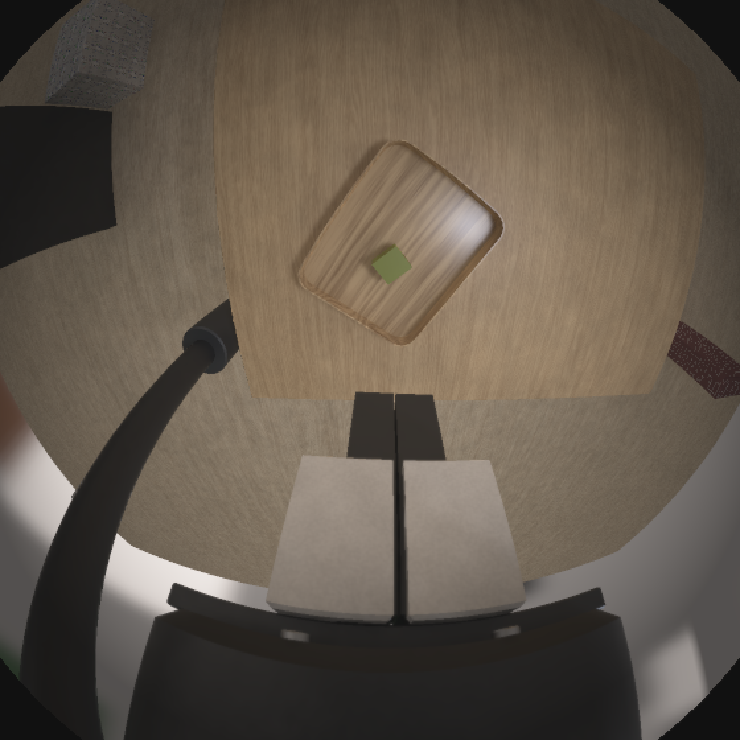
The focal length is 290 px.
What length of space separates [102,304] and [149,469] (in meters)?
1.432

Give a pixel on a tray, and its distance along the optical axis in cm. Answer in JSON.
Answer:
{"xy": [411, 222], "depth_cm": 33.8}

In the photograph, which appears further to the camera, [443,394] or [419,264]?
[443,394]

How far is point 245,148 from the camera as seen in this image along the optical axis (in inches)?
11.13

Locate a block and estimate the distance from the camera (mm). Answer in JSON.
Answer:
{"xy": [391, 263], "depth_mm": 338}

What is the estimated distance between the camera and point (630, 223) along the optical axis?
30.0cm

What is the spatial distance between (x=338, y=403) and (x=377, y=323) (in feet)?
3.257

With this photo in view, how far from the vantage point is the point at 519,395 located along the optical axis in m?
0.482

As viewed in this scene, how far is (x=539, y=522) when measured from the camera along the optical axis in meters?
2.088

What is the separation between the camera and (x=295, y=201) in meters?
0.327

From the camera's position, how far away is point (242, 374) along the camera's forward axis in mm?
1294

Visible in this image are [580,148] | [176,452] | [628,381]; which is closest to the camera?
[580,148]

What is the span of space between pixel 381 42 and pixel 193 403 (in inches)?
65.89

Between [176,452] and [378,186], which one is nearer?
[378,186]

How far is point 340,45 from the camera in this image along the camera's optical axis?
20.3cm

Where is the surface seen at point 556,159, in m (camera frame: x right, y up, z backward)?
(0.260, 0.294, -0.271)

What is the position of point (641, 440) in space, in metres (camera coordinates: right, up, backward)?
(2.167, -0.564, -1.560)

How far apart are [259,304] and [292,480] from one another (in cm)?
156.4

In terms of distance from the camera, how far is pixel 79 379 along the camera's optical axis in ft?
4.474
